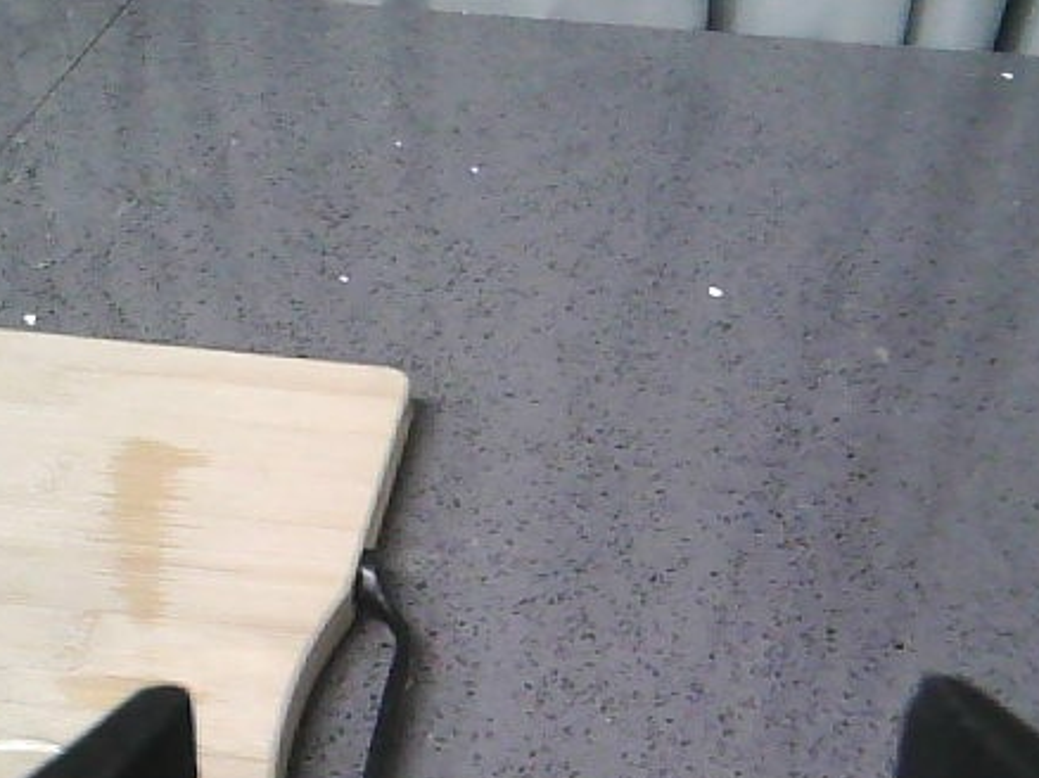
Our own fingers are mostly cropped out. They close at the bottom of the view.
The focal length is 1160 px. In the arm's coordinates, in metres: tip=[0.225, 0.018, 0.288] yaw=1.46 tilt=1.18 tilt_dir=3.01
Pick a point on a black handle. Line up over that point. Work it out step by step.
Black handle: pixel (387, 724)
Going straight down, the gripper lands: below the image
Offset right in the image ≈ -0.039 m
Offset up in the image ≈ 0.116 m
Image right, in the arm's axes = (cos(yaw), sin(yaw)) = (cos(1.46), sin(1.46)) = (0.111, 0.994)
Image up, in the arm's axes = (-sin(yaw), cos(yaw)) = (-0.994, 0.111)
Move = offset right × image right + offset up × image up = -0.039 × (0.111, 0.994) + 0.116 × (-0.994, 0.111) = (-0.120, -0.026) m
Goal = tip + move = (0.225, 0.018) + (-0.120, -0.026) = (0.105, -0.008) m
Distance to move = √((-0.120)² + (-0.026)²) = 0.123 m
Lined up already (within 0.02 m)? 0.123 ≥ 0.02, so no
